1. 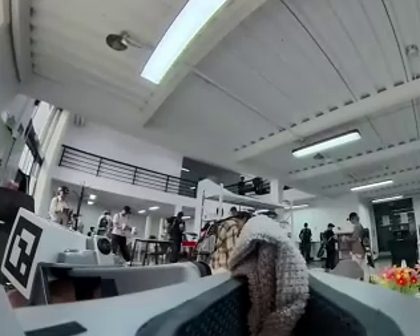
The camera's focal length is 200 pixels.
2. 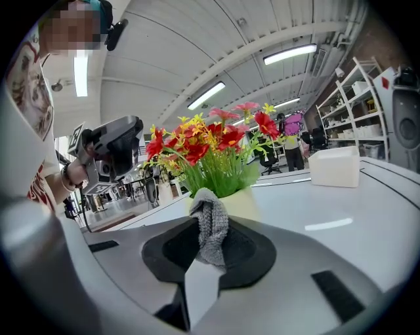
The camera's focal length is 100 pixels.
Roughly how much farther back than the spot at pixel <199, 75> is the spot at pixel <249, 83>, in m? 0.62 m farther.
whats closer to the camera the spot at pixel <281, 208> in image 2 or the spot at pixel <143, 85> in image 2 The spot at pixel <281, 208> in image 2 sits closer.
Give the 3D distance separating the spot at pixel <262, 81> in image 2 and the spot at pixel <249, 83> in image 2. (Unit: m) The distance is about 0.48 m.
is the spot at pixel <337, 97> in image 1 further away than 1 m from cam Yep
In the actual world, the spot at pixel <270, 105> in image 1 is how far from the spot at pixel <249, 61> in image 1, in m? Estimated: 0.85 m.
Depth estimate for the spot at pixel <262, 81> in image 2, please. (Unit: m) The depth is 2.41 m.
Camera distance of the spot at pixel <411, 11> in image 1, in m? Looks like 0.92 m.
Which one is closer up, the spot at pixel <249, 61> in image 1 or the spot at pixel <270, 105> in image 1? The closer one is the spot at pixel <249, 61> in image 1.
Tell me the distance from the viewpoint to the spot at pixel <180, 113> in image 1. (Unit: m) Around 3.30 m.
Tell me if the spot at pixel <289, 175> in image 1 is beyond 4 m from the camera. Yep
